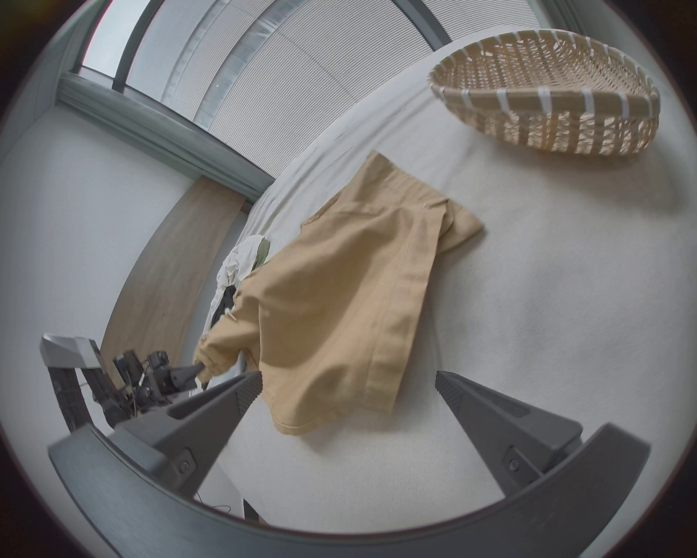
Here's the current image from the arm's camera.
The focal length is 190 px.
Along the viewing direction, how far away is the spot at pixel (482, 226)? Depth: 0.131 m.
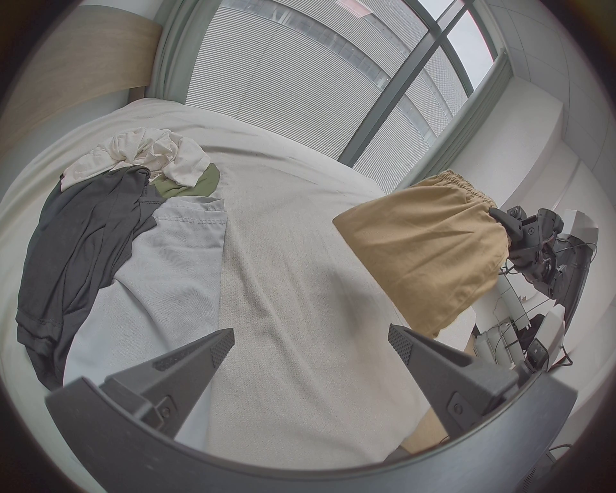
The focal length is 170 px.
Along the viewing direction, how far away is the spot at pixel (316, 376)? Depth: 0.188 m.
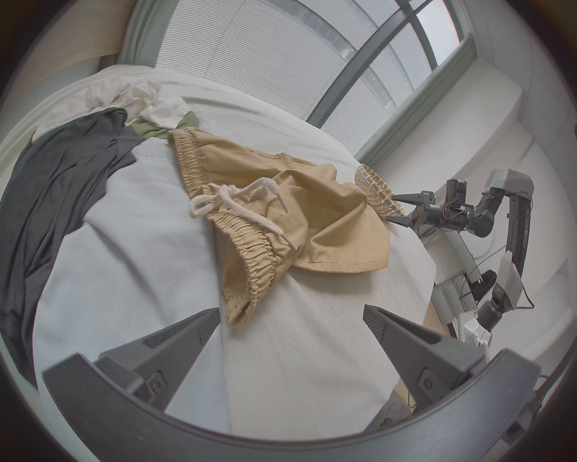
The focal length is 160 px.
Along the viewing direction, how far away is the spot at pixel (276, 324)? Depth: 0.144 m.
